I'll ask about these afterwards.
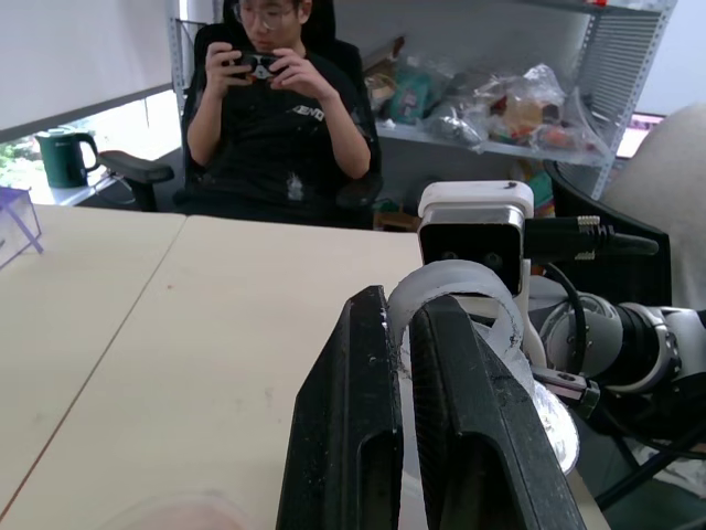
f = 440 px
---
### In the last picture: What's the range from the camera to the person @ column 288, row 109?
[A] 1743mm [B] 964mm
[B] 964mm

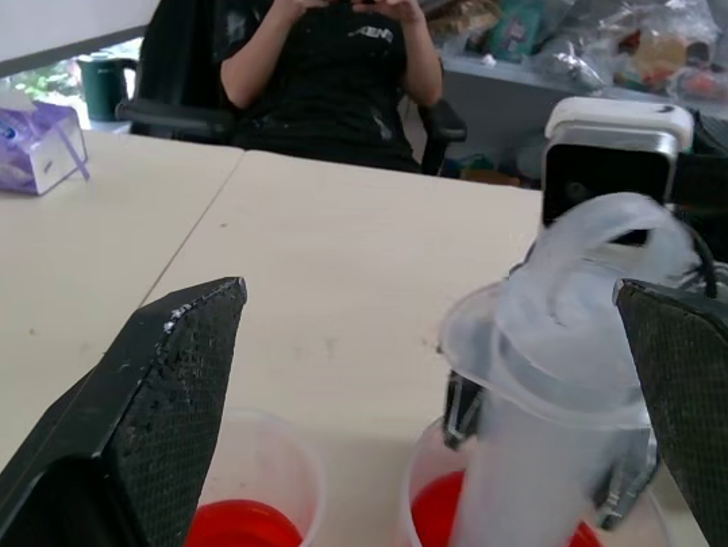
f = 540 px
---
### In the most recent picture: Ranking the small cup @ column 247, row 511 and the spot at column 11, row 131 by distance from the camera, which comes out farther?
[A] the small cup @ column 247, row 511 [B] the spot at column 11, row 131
[B] the spot at column 11, row 131

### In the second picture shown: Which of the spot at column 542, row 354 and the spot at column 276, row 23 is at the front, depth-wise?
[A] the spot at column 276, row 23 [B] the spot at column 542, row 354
[B] the spot at column 542, row 354

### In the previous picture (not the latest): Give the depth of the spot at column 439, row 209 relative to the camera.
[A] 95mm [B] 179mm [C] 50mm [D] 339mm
[B] 179mm

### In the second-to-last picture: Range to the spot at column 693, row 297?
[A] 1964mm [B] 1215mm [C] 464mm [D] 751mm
[D] 751mm

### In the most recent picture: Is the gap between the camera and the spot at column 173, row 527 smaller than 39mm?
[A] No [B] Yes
[A] No

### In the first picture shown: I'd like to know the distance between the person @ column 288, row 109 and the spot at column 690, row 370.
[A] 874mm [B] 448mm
[A] 874mm

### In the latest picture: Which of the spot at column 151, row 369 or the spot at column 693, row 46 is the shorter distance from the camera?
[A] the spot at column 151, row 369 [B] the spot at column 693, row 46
[A] the spot at column 151, row 369

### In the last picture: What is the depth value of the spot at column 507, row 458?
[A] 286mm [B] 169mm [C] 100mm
[B] 169mm

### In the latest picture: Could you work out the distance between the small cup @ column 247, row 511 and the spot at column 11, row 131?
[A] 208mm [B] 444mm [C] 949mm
[B] 444mm

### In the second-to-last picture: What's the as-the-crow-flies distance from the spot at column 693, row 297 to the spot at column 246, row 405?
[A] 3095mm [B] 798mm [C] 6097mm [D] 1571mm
[B] 798mm

